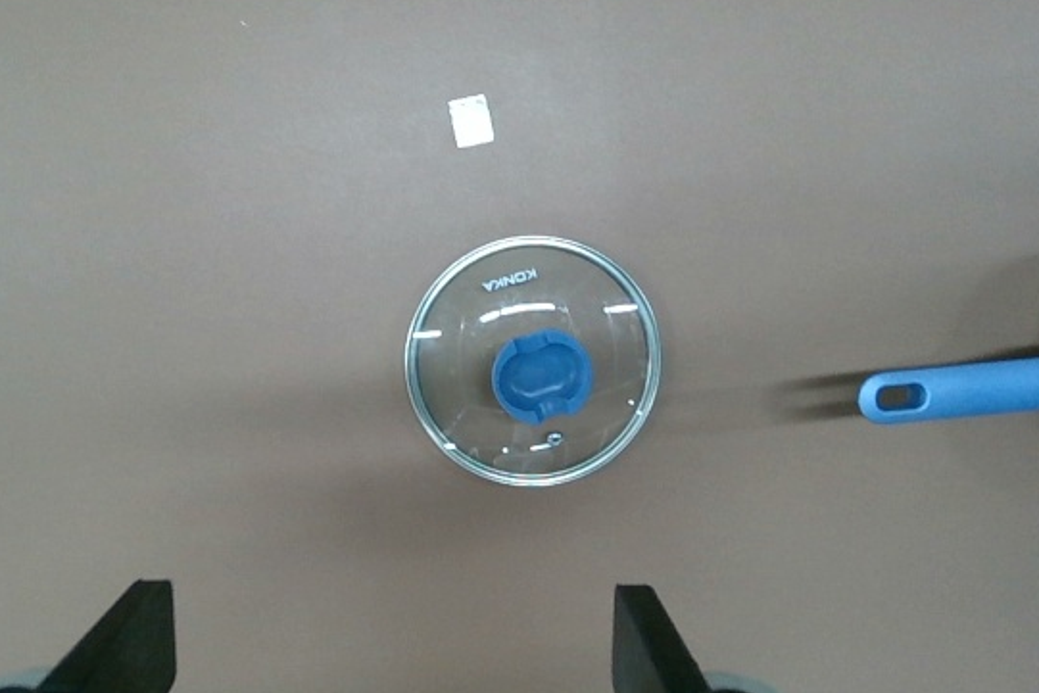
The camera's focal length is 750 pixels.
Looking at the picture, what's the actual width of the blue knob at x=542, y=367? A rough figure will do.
To grasp the blue knob at x=542, y=367, the gripper must open about 6 centimeters.
